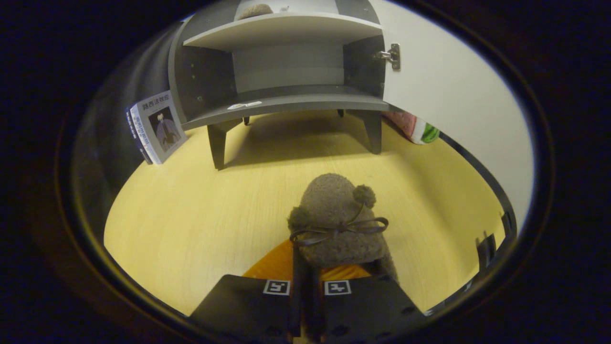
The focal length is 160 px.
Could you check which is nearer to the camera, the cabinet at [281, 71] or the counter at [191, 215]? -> the counter
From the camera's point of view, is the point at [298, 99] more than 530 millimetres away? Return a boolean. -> false
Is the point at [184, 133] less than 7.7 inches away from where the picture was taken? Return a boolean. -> false
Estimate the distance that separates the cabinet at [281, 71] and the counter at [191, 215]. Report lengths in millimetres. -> about 467 millimetres
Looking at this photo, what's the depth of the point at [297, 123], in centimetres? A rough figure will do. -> about 43 centimetres
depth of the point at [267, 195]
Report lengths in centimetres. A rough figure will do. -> about 23 centimetres
